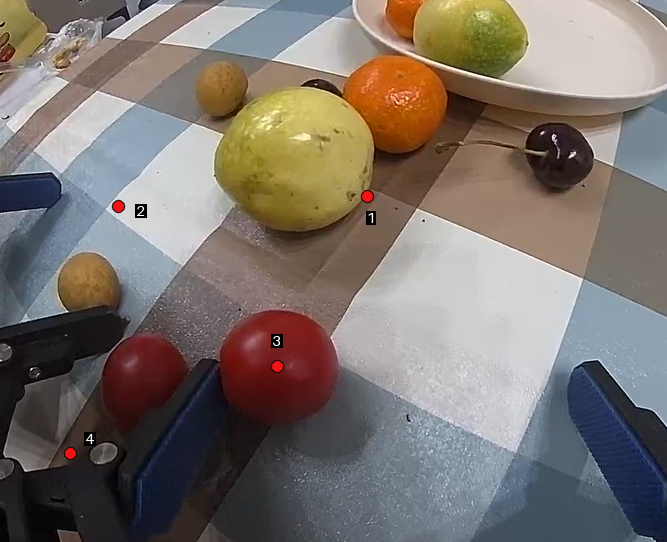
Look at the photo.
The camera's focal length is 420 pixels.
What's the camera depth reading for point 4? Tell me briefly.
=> Depth: 13.3 cm.
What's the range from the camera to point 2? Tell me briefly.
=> 20.0 cm from the camera.
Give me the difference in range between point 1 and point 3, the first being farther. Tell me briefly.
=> Roughly 6.3 cm farther from the camera.
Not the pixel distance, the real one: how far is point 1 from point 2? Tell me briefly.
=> Best guess: 13.3 cm.
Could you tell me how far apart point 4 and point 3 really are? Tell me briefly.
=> Close to 10.7 cm.
